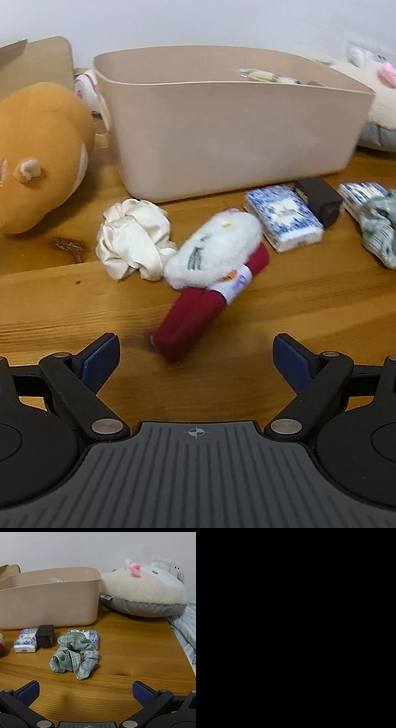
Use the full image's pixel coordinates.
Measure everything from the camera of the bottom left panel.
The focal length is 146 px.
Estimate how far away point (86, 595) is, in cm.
29.2
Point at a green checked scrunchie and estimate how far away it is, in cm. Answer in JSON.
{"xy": [74, 658], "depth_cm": 22.2}
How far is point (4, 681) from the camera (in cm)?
22.7
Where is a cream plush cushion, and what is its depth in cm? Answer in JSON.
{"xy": [143, 593], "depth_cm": 30.8}
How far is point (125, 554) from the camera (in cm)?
49.5
